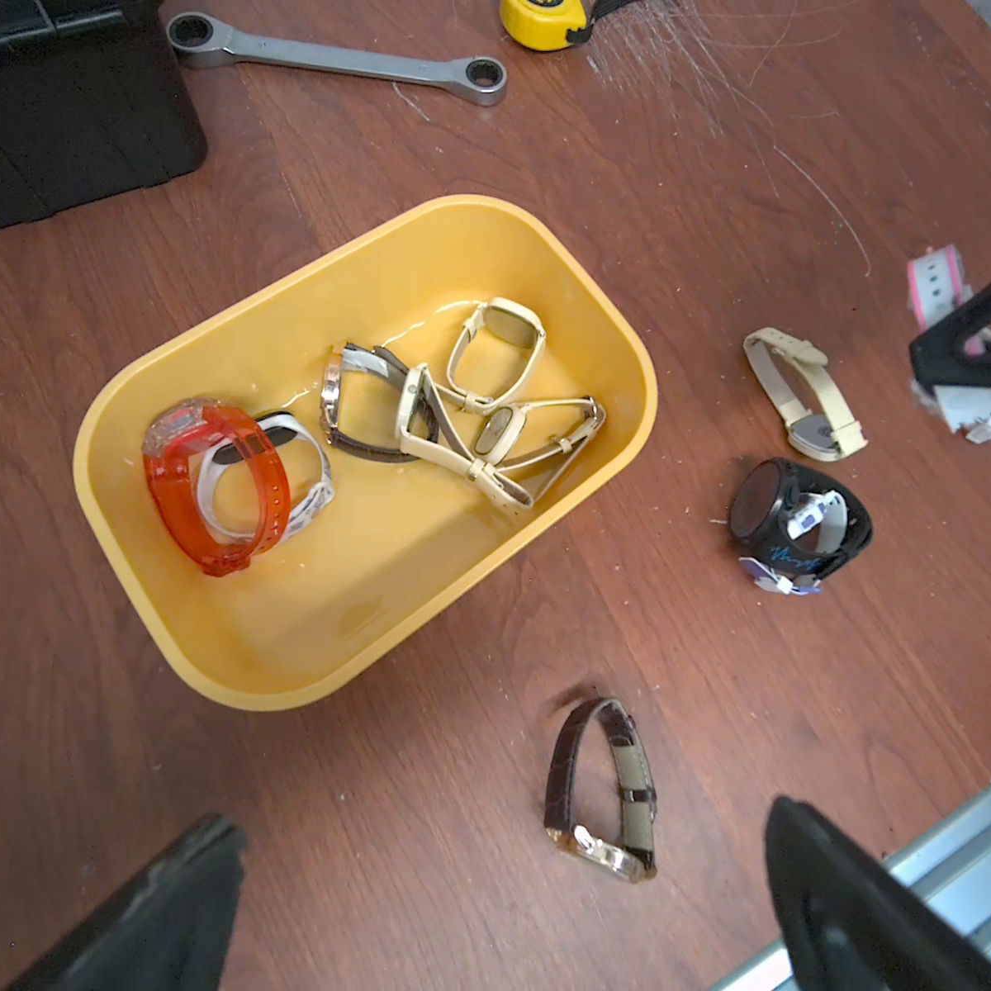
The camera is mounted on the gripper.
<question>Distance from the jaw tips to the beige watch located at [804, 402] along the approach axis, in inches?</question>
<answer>10.7 inches or so.</answer>
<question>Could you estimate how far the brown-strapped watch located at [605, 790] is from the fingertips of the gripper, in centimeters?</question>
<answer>The brown-strapped watch located at [605, 790] is 20.1 centimeters away.</answer>
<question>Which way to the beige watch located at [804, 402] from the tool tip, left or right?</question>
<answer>That's right.</answer>
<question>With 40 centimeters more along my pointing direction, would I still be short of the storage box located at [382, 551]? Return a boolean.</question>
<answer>False</answer>
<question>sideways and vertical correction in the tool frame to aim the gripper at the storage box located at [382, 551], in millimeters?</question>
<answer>The sideways and vertical offset from the gripper's axis to the storage box located at [382, 551] is 69 millimeters to the left and 66 millimeters down.</answer>
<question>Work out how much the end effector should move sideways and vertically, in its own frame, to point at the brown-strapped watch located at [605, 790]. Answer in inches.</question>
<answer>Aligning the claw with the brown-strapped watch located at [605, 790] in the gripper frame takes 1.8 inches to the right and 6.1 inches down.</answer>
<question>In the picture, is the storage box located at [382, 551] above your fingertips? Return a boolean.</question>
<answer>True.</answer>
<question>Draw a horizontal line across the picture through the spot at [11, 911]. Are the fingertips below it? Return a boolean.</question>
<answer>False.</answer>
